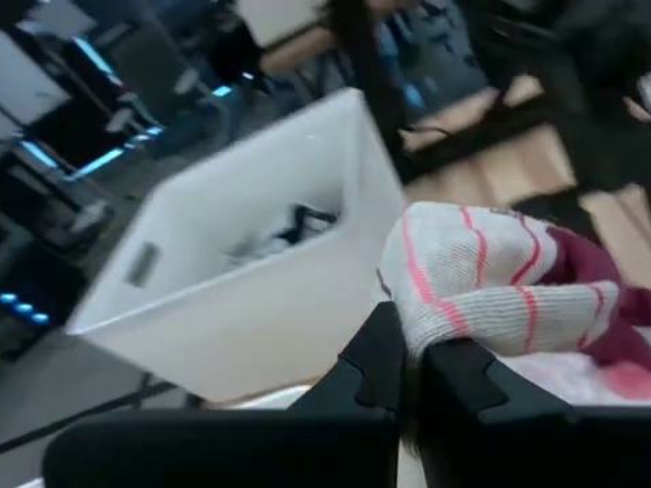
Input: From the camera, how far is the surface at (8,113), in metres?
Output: 3.792 m.
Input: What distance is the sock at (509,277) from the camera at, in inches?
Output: 4.0 in.
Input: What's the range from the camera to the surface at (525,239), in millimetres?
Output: 104 mm.
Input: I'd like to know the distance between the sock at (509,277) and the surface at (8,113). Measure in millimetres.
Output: 4649 mm.
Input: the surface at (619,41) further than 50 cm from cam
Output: Nope.
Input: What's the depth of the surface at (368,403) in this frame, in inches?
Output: 2.3 in.
